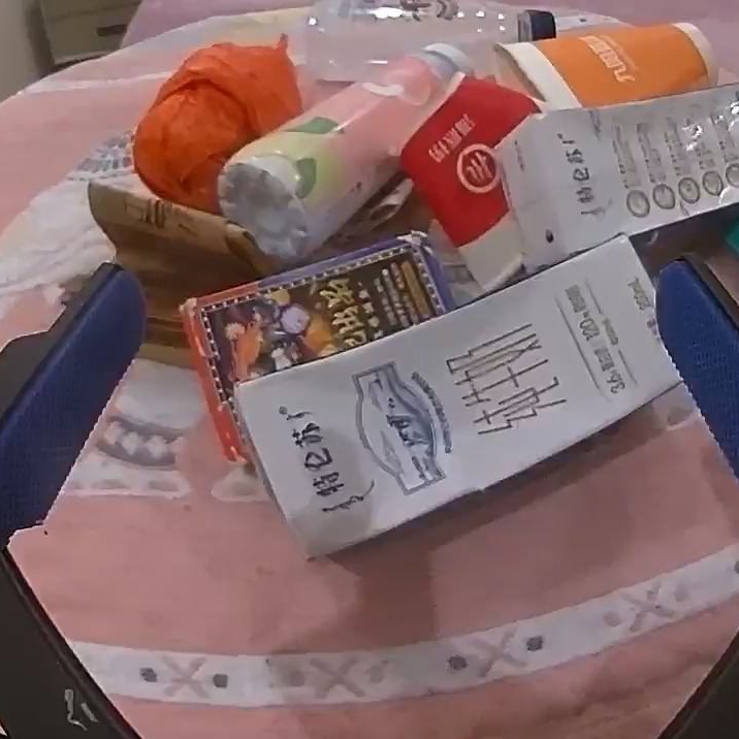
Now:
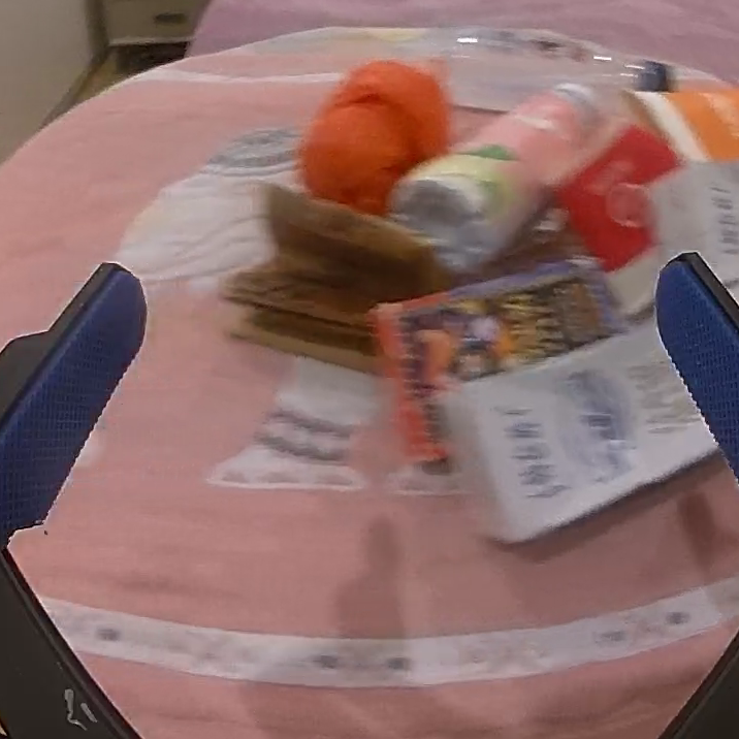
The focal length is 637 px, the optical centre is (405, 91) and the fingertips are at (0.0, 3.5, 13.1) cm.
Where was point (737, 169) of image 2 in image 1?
[604, 116]
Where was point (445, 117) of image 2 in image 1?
[294, 94]
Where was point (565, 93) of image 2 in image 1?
[430, 55]
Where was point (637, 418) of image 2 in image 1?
[457, 416]
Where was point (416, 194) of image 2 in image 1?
[235, 179]
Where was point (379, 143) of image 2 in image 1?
[206, 130]
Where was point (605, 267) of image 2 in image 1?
[454, 241]
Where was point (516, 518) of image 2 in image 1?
[307, 534]
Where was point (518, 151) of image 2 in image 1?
[351, 122]
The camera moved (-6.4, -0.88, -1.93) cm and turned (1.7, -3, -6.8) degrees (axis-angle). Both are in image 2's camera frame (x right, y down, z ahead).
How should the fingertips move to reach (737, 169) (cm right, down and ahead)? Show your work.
Same point in image 1: (604, 116)
Lens distortion: too large to triangulate
Depth ≈ 25.6 cm
Right of the camera ≈ 14.8 cm
Down from the camera ≈ 3.5 cm
From the fingertips = (right, down, depth) − fingertips = (14.8, 3.5, 25.6) − (0.0, 3.5, 13.1) = (14.8, 0.0, 12.5) cm
Would the fingertips close on that exact spot? no
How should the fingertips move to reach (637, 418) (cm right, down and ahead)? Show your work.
Same point in image 1: (457, 416)
Lens distortion: too large to triangulate
Depth ≈ 17.9 cm
Right of the camera ≈ 7.6 cm
Down from the camera ≈ 10.7 cm
From the fingertips = (right, down, depth) − fingertips = (7.6, 10.7, 17.9) − (0.0, 3.5, 13.1) = (7.6, 7.2, 4.8) cm
Would the fingertips close on that exact spot? no
